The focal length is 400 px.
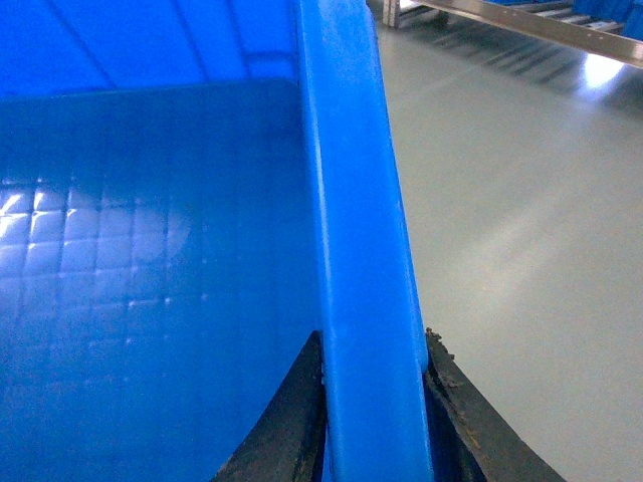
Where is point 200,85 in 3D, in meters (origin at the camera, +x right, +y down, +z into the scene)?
(-0.084, -0.108, 0.264)

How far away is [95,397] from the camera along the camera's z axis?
211 millimetres

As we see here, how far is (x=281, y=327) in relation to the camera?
0.22 metres

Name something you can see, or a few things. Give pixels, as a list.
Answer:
- grey metal rack rail [522,20]

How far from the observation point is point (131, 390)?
0.21 m

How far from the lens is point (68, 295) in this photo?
230 millimetres

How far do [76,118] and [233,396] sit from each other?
8.19 inches

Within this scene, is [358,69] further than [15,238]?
No

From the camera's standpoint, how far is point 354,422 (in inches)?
2.63

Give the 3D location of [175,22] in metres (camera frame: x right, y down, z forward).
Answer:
(-0.084, -0.126, 0.221)

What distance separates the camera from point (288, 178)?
0.25 m

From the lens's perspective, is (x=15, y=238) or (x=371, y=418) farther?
(x=15, y=238)

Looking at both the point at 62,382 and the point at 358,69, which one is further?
the point at 62,382

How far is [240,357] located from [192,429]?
1.65 inches

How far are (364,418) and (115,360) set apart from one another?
0.20 m

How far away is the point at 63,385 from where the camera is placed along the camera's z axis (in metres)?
0.21

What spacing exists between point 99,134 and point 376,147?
24.7 centimetres

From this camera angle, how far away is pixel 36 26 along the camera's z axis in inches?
8.60
